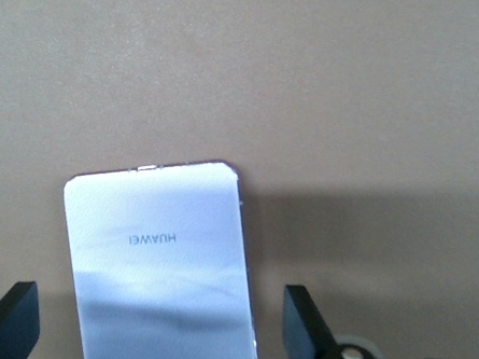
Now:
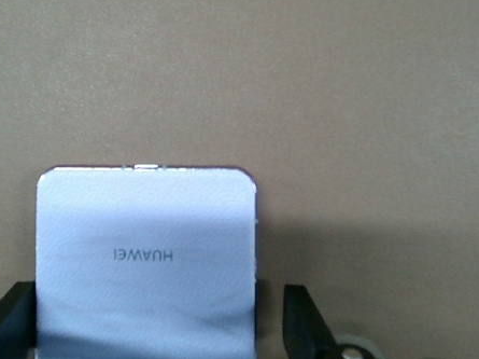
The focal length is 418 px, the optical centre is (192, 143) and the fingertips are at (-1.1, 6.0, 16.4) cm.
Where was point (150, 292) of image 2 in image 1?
[161, 267]
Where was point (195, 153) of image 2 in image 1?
[189, 151]
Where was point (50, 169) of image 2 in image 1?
[72, 178]
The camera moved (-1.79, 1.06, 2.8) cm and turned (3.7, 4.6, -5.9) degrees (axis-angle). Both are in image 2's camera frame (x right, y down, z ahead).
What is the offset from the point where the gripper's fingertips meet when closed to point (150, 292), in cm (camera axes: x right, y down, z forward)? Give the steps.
Match in image 1: (161, 267)
Lens distortion: small
With the camera's turn undone = (161, 267) rotated by (-3.7, -4.6, 5.9) degrees = (112, 293)
Disparity in x = 112 - 150 = -38 px
Pixels from centre = 112 - 192 = -80 px
Depth = (focal length · move right - pixels from centre · move ahead) / disparity = (418 · (-1.79) - (-80) · 2.8) / (-38) = (-748.22 - (-224)) / (-38) = -524.22 / (-38) = 13.8 cm
Right of the camera = (x - centre x) · depth / focal length = (150 - 192) · 13.8 / 418 = -1.4 cm
Down from the camera = (y - centre y) · depth / focal length = (292 - 143) · 13.8 / 418 = 4.9 cm
From the fingertips = (right, down, depth) - fingertips = (-1.4, 4.9, 13.8) - (-1.1, 6.0, 16.4) = (-0.3, -1.1, -2.6) cm
Between the fingers? maybe
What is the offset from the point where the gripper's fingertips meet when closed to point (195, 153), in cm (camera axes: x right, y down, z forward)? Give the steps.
Match in image 1: (189, 151)
Lens distortion: small
With the camera's turn undone = (189, 151) rotated by (-3.7, -4.6, 5.9) degrees = (153, 176)
Disparity in x = 153 - 195 = -42 px
Pixels from centre = 153 - 192 = -39 px
Depth = (focal length · move right - pixels from centre · move ahead) / disparity = (418 · (-1.79) - (-39) · 2.8) / (-42) = (-748.22 - (-109.2)) / (-42) = -639.02 / (-42) = 15.2 cm
Right of the camera = (x - centre x) · depth / focal length = (195 - 192) · 15.2 / 418 = 0.1 cm
Down from the camera = (y - centre y) · depth / focal length = (153 - 143) · 15.2 / 418 = 0.4 cm
From the fingertips = (right, down, depth) - fingertips = (0.1, 0.4, 15.2) - (-1.1, 6.0, 16.4) = (1.2, -5.6, -1.2) cm
Between the fingers? no
